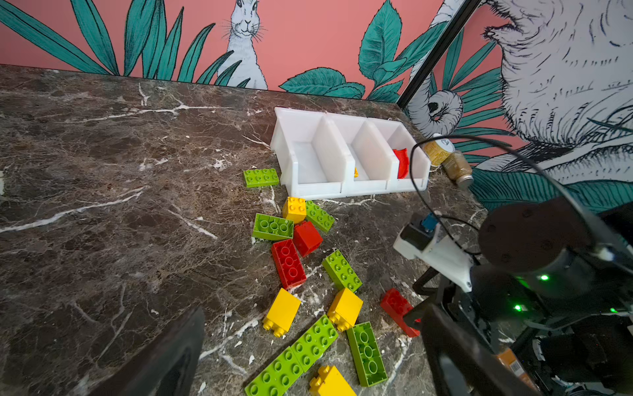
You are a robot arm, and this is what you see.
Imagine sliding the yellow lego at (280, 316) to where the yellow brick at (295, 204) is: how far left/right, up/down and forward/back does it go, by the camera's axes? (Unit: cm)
1.2 cm right, 12.7 cm up and 10.0 cm forward
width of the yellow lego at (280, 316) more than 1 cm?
Yes
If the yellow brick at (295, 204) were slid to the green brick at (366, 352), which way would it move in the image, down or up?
Down
